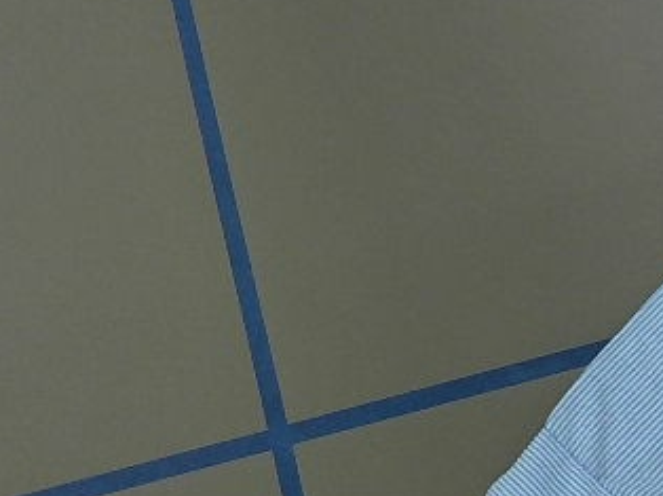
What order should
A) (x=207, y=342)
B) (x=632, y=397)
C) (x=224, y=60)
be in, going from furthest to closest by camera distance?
(x=224, y=60)
(x=207, y=342)
(x=632, y=397)

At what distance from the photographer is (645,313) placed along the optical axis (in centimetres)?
47.2

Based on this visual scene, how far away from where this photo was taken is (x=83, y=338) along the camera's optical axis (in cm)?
49.8

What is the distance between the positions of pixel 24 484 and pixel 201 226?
151 mm

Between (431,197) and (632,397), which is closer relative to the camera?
(632,397)

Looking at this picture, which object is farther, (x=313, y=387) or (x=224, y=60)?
(x=224, y=60)

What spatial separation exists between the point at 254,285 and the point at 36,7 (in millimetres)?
206

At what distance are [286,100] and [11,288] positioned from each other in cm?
17.1

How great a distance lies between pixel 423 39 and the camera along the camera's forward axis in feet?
1.732

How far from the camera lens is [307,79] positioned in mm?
528

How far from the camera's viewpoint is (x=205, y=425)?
479 millimetres

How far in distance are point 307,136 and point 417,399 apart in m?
0.150

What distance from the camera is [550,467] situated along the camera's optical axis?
0.451 metres

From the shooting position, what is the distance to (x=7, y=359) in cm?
49.9

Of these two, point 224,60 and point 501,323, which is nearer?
point 501,323

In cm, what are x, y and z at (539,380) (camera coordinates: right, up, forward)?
(10.1, -6.4, 47.0)

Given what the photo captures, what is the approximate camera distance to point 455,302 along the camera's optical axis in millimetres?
484

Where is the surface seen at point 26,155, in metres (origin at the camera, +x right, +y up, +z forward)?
(-0.161, 0.049, 0.531)

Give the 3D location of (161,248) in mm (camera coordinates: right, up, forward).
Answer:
(-87, 0, 508)

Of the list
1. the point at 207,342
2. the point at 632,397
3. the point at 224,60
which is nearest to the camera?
the point at 632,397

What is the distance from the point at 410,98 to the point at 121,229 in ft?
0.542

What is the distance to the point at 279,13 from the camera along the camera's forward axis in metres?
0.541

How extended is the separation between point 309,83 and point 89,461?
0.223m
